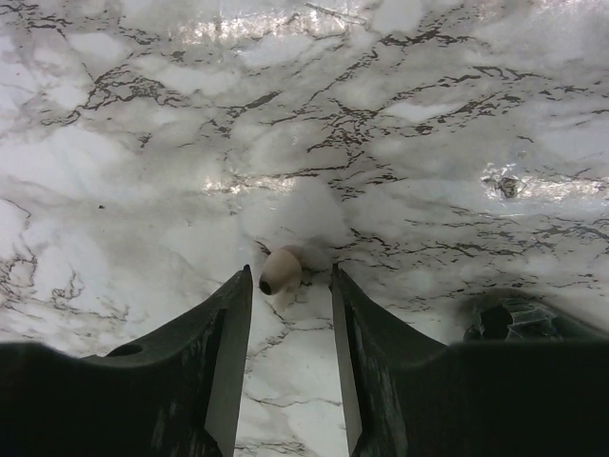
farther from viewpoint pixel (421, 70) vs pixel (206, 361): pixel (421, 70)
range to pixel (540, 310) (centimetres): 12.3
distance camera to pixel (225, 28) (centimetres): 11.9
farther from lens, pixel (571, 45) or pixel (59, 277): pixel (59, 277)
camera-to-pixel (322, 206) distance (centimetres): 13.9
